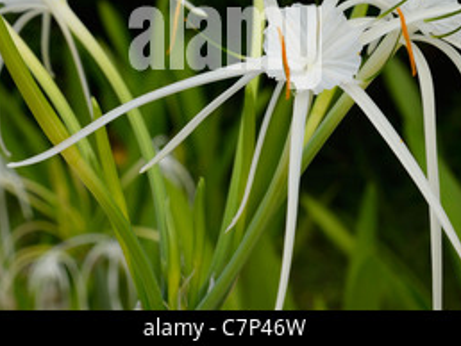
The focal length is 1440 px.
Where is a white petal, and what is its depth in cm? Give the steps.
Position in the image: (142, 102)
Opposite edges: (9, 164), (259, 61)
Size in pixels = sqrt((259 - 9)**2 + (164 - 61)**2) = 270 px
Actual size ~ 9.3 cm
Distance = focal length * actual size / size in pixels = 1440 * 9.3 / 270 = 49.6 cm
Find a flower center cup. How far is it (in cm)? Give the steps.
Position in the image: (311, 47)
Opposite edges: (265, 32), (360, 61)
Size in pixels = sqrt((360 - 265)**2 + (61 - 32)**2) = 99 px
Actual size ~ 3.4 cm
Distance = focal length * actual size / size in pixels = 1440 * 3.4 / 99 = 49.5 cm
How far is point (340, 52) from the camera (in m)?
0.500
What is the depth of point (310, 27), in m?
0.505
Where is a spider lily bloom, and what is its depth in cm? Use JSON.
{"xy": [301, 74], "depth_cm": 50.0}
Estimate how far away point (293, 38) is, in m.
0.505
